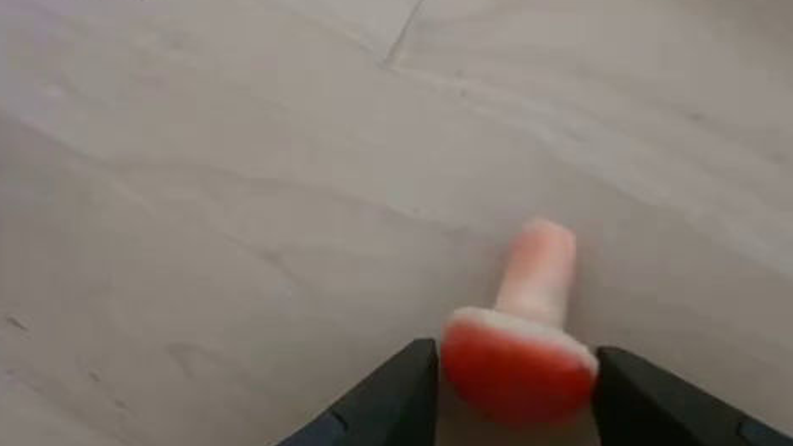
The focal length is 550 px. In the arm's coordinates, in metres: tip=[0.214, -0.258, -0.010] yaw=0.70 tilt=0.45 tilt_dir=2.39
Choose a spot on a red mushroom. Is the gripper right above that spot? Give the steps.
Red mushroom: pixel (517, 350)
Where the gripper would land: (525, 361)
Gap right in the picture: about -0.002 m
Gap up in the picture: about 0.003 m
Picture right, in the arm's axes = (cos(yaw), sin(yaw)) = (cos(0.70), sin(0.70)) = (0.765, 0.644)
Picture up, in the arm's axes = (-sin(yaw), cos(yaw)) = (-0.644, 0.765)
Move = gap right * picture right + gap up * picture up = -0.002 * (0.765, 0.644) + 0.003 * (-0.644, 0.765) = (-0.003, 0.001) m
Target = tip + move = (0.214, -0.258) + (-0.003, 0.001) = (0.211, -0.257) m
Length of the move = sqrt((-0.003)^2 + 0.001^2) = 0.003 m
Lined up (within 0.02 m)? 0.003 < 0.02, so yes
